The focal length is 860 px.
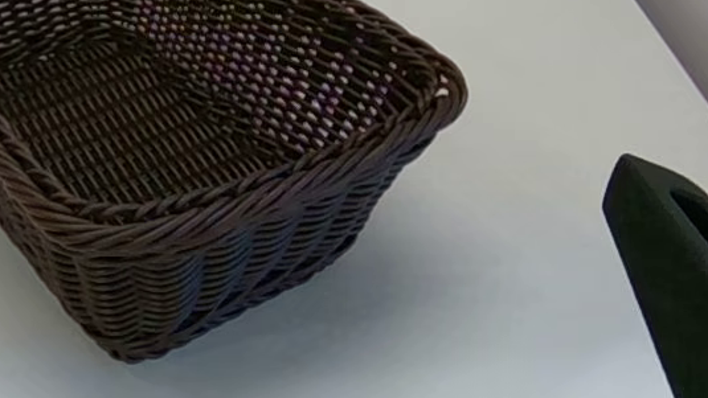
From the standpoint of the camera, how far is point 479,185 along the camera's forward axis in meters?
0.44

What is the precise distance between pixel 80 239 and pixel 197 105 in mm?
214

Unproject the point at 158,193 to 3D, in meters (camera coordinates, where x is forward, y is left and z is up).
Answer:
(0.399, 0.094, 0.003)

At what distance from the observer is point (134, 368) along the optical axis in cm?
32.3

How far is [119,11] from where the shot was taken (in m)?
0.51

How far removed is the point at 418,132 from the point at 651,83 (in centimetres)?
26.4

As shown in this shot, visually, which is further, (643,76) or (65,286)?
(643,76)

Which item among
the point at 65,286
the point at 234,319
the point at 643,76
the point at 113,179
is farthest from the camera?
the point at 643,76

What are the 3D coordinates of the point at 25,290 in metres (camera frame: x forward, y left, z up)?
(0.348, 0.141, -0.039)

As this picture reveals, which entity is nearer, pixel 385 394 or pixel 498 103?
pixel 385 394

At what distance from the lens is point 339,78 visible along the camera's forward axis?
0.40 meters

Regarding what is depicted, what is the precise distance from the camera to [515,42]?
569 mm

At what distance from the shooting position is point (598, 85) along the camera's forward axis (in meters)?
0.54

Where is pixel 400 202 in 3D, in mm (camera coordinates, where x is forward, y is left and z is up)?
(425, -20, -2)

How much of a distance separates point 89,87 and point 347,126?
16.4 cm

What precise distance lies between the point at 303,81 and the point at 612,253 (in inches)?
6.35

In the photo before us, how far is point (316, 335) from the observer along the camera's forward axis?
0.35 metres

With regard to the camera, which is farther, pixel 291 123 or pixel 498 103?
pixel 498 103

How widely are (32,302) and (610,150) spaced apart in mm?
309

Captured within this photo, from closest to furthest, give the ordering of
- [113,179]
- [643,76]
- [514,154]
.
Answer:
[113,179] → [514,154] → [643,76]

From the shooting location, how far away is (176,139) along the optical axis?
0.43 meters

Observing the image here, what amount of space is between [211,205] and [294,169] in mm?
35

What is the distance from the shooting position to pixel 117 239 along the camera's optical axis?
259mm
